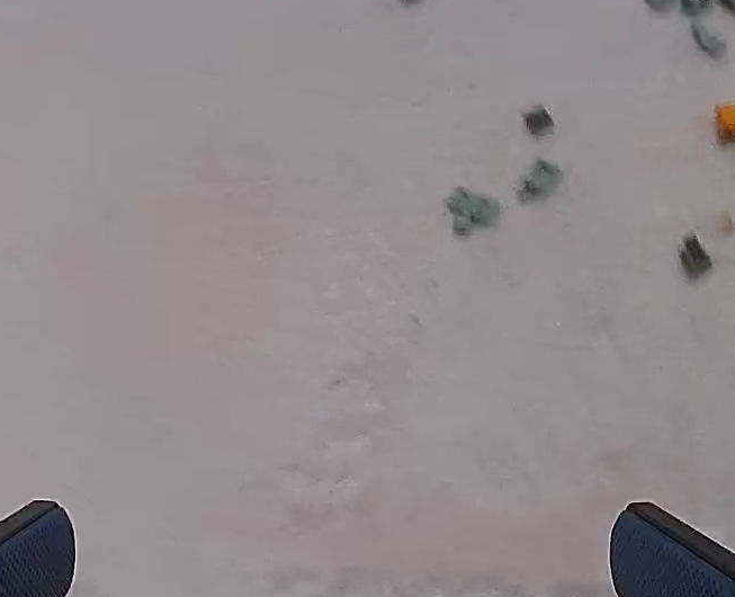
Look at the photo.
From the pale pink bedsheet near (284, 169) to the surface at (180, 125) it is 2 inches.
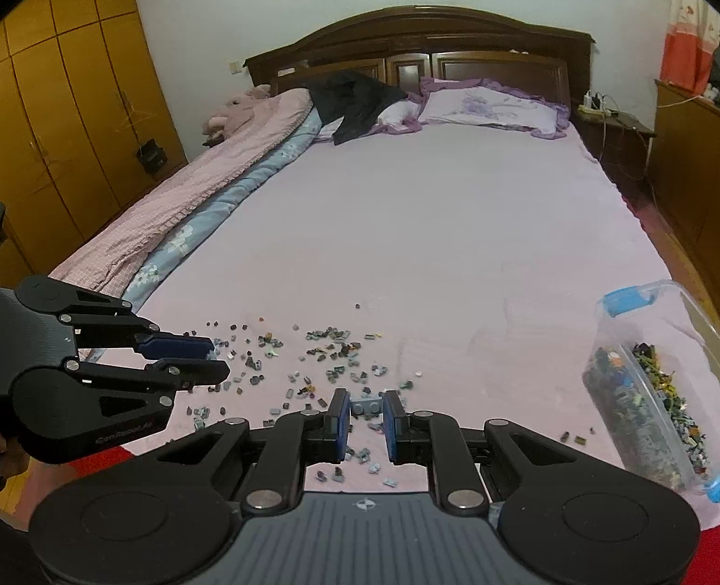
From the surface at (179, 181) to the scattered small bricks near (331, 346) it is 41 inches.
